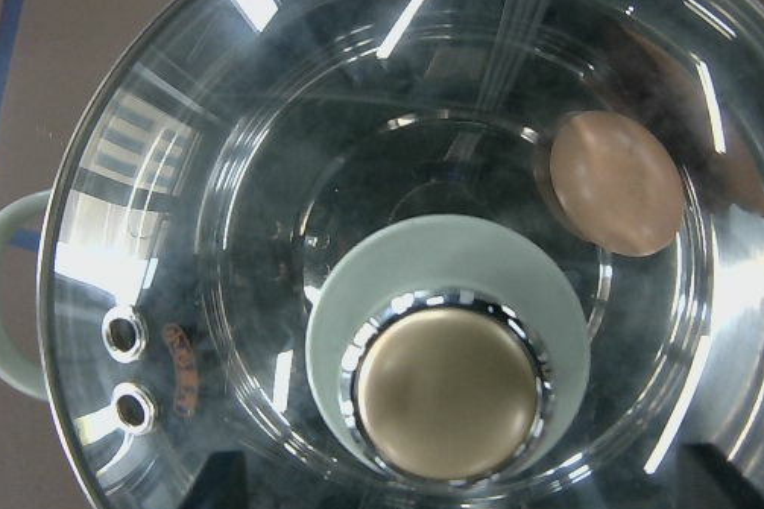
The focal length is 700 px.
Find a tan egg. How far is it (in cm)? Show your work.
Position in the image: (617, 184)
Endpoints: (581, 112), (651, 252)
Size in the image = sqrt((651 - 581)**2 + (252 - 112)**2) = 157 px
Actual size ~ 5.6 cm
Distance = focal length * actual size / size in the image = 700 * 5.6 / 157 = 25.0 cm
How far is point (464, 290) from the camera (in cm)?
14.2
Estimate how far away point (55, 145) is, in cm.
34.2
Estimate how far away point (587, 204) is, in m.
0.251
